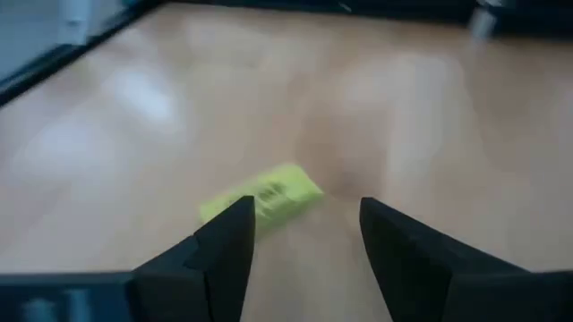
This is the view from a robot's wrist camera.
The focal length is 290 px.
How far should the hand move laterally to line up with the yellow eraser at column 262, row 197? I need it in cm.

Left by 2.0 centimetres.

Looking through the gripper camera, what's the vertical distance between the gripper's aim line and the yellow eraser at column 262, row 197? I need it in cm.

Up by 0.1 centimetres.

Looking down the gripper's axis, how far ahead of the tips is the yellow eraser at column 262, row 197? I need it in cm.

0.8 centimetres.

